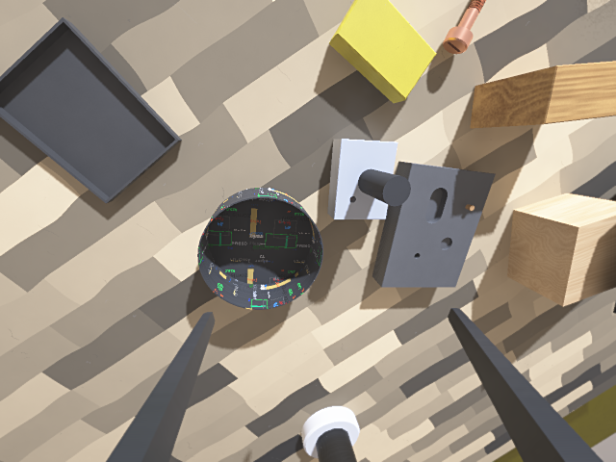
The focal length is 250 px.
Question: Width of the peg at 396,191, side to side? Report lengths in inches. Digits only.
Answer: 1.0

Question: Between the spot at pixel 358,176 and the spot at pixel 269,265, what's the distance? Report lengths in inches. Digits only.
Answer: 5.4

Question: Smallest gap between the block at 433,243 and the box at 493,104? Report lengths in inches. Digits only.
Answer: 1.7

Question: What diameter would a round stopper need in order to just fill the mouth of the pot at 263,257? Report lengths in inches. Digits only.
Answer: 4.4

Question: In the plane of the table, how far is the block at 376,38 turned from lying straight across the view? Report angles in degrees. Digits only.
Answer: 34

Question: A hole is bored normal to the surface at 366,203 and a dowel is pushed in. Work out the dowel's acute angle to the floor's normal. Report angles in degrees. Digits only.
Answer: 0

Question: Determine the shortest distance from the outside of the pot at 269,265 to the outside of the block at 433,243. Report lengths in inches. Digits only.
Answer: 3.3

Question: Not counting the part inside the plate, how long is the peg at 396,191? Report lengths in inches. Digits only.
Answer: 2.0

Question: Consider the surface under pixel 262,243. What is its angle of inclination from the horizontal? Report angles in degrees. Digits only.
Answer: 0

